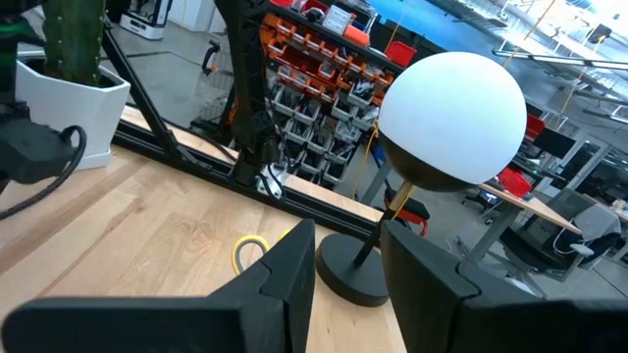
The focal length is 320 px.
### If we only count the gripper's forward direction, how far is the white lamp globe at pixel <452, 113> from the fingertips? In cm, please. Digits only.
30.5

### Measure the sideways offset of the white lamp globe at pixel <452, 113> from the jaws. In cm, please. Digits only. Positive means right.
16.2

